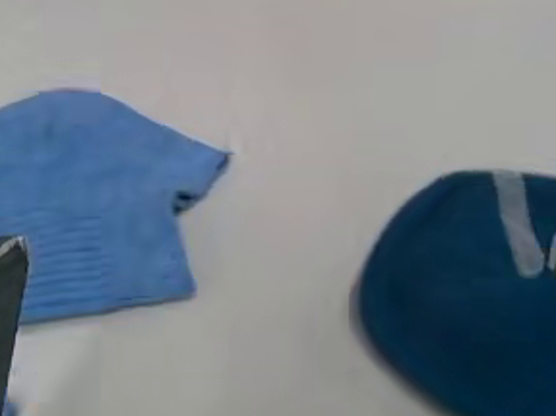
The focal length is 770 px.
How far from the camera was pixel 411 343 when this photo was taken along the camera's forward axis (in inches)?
7.39

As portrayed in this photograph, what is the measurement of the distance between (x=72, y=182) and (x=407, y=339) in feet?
0.353

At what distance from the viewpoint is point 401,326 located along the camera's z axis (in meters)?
0.191

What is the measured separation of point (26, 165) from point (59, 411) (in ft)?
0.283

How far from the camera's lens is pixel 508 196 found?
22.1cm

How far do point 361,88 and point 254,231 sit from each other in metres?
0.079

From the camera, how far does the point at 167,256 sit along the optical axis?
0.207 metres

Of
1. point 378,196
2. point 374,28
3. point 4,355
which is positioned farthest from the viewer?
point 374,28

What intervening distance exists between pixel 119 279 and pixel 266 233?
1.74 inches

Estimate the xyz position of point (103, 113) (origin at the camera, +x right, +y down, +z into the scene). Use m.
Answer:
(-0.058, -0.031, 0.252)

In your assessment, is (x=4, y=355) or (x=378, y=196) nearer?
(x=4, y=355)

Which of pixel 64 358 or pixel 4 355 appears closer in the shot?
pixel 4 355

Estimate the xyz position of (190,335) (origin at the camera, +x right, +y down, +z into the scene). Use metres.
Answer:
(-0.022, 0.032, 0.193)

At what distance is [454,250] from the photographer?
0.208 m

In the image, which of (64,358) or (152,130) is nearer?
(64,358)

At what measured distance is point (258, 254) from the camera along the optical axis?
214 mm

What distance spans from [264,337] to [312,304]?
16 millimetres

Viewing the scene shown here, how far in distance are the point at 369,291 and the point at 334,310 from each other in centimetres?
1.0

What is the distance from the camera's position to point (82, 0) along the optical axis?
1.041 feet

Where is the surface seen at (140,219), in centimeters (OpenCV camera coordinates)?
(-3.9, 0.3, 21.6)

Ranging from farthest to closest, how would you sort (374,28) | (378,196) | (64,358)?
(374,28) → (378,196) → (64,358)

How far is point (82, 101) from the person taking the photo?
10.07 inches

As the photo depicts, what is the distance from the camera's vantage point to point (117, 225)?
214 millimetres
